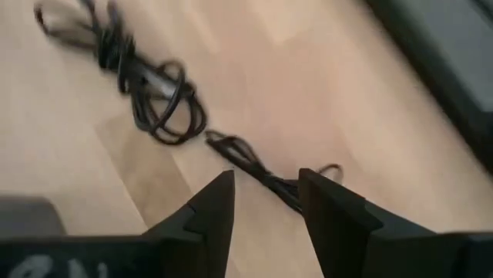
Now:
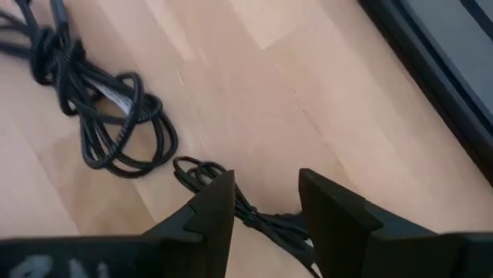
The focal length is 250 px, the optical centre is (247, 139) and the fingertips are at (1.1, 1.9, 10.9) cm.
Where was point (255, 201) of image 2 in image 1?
[270, 168]
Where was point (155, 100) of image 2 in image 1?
[190, 84]
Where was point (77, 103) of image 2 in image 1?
[131, 84]
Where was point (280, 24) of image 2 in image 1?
[293, 24]
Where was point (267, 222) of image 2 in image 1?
[280, 182]
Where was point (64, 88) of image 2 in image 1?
[122, 71]
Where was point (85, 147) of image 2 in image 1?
[137, 118]
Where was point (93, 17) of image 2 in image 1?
[140, 17]
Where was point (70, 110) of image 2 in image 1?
[124, 90]
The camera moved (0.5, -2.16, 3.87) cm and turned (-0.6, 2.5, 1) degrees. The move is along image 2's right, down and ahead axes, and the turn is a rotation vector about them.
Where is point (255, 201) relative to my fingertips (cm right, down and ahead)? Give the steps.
Match in image 1: (270, 168)
Lens distortion: small
Corrected for the turn = (270, 168) rotated by (0.6, -2.5, -1) degrees = (259, 165)
Parallax in y = 165 - 201 = -36 px
Pixels from centre = 165 - 139 = 26 px
Depth = (focal length × move down - pixels from centre × move ahead) / parallax = (250 × (-2.16) - 26 × 3.87) / (-36) = (-540 - 100.62) / (-36) = -640.62 / (-36) = 17.8 cm
Right of the camera = (x - centre x) × depth / focal length = (255 - 247) × 17.8 / 250 = 0.6 cm
Down from the camera = (y - centre y) × depth / focal length = (201 - 139) × 17.8 / 250 = 4.4 cm
Offset = (right, down, depth) - fingertips = (0.6, 4.4, 17.8) - (1.1, 1.9, 10.9) = (-0.5, 2.5, 6.9) cm
Is that point where the fingertips would close? no
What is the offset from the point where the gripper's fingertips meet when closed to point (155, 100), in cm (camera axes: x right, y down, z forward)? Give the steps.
Match in image 1: (190, 84)
Lens distortion: small
Corrected for the turn = (190, 84) rotated by (0.6, -2.5, -1) degrees = (177, 82)
Parallax in x = 177 - 155 = 22 px
Pixels from centre = 177 - 247 = -70 px
Depth = (focal length × move right - pixels from centre × move ahead) / parallax = (250 × 0.5 - (-70) × 3.87) / 22 = (125 - (-270.9)) / 22 = 395.9 / 22 = 18.0 cm
Right of the camera = (x - centre x) × depth / focal length = (155 - 247) × 18.0 / 250 = -6.6 cm
Down from the camera = (y - centre y) × depth / focal length = (100 - 139) × 18.0 / 250 = -2.8 cm
Offset = (right, down, depth) - fingertips = (-6.6, -2.8, 18.0) - (1.1, 1.9, 10.9) = (-7.7, -4.7, 7.1) cm
Is that point where the fingertips would close? no
